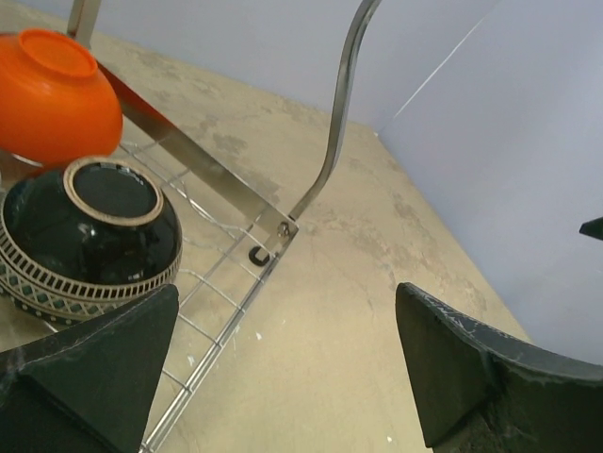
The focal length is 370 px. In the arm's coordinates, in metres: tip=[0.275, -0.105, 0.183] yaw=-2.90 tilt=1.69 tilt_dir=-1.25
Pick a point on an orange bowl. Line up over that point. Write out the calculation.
Orange bowl: pixel (61, 117)
Going straight down, the gripper lands at: (149, 437)
Offset right in the image ~ -0.142 m
Offset up in the image ~ 0.148 m
Image right, in the arm's axes = (cos(yaw), sin(yaw)) = (cos(-2.90), sin(-2.90)) = (-0.971, -0.239)
Image up, in the arm's axes = (-sin(yaw), cos(yaw)) = (0.239, -0.971)
Move = offset right * image right + offset up * image up = -0.142 * (-0.971, -0.239) + 0.148 * (0.239, -0.971) = (0.173, -0.110) m
Goal = tip + move = (0.275, -0.105) + (0.173, -0.110) = (0.448, -0.215) m
Distance to move = sqrt(0.173**2 + (-0.110)**2) = 0.205 m
Lined up before the move (within 0.02 m)? 0.205 >= 0.02, so no
